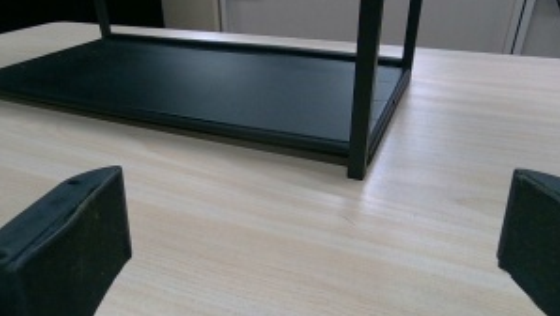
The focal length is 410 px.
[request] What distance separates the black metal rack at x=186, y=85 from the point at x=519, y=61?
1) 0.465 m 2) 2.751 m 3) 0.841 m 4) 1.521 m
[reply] 1
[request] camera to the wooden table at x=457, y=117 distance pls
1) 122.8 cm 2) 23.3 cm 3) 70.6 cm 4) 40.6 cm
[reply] 4
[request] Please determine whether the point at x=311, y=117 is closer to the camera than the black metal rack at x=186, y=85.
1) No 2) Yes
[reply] 2
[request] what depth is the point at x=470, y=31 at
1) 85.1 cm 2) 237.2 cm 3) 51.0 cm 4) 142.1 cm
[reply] 4
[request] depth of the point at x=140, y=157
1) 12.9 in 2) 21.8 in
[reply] 1
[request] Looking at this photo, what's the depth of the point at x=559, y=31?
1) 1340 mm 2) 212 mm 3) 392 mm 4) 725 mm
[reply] 1
